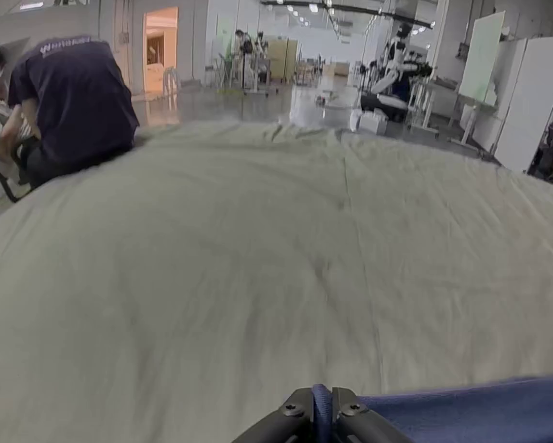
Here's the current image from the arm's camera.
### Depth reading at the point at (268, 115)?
~358.6 centimeters

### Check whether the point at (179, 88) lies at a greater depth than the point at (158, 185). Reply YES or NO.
YES

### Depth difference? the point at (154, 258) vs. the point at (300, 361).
~12.4 centimeters

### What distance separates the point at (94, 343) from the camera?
~23.4 centimeters

